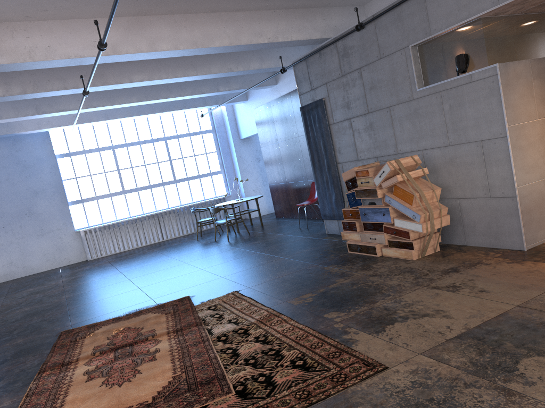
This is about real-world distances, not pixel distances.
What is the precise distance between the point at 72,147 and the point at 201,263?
6.59 meters

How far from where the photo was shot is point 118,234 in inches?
523

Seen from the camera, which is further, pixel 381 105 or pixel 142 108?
pixel 142 108

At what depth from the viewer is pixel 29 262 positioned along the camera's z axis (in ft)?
40.9

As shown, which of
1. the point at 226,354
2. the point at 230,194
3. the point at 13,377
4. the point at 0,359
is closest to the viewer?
the point at 226,354

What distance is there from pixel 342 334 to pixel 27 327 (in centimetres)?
503

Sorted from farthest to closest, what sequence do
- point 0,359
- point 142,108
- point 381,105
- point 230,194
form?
point 230,194, point 142,108, point 381,105, point 0,359

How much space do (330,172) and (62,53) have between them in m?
4.62

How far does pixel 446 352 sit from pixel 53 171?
1219 centimetres

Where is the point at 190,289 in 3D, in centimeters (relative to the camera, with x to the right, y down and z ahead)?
(-152, 112, 702)

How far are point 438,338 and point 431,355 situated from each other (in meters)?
0.29

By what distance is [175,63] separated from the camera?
8667 mm

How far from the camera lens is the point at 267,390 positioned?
11.0 feet

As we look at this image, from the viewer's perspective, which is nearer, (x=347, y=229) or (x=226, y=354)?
(x=226, y=354)

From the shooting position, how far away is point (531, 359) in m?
3.05

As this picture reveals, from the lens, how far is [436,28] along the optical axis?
5793mm

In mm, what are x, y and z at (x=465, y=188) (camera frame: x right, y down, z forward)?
(2202, -330, 5986)

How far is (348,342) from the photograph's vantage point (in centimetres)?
391

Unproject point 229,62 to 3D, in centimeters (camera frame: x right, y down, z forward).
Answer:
(-122, -294, 914)

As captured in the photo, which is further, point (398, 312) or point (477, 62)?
point (477, 62)

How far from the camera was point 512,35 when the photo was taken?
18.3 feet

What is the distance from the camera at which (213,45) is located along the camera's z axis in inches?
280

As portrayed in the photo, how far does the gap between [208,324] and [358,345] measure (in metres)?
1.93
